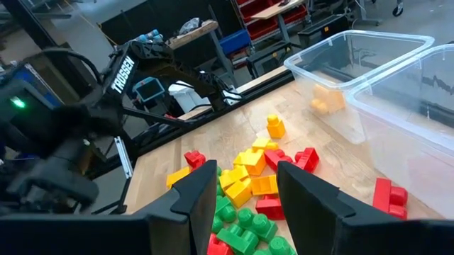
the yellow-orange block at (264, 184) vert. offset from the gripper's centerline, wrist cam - 20 cm down.
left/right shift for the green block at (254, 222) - 3 cm right.
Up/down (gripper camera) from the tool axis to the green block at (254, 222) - Down.
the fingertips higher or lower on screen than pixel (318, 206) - Higher.
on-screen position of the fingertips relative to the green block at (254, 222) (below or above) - Above.
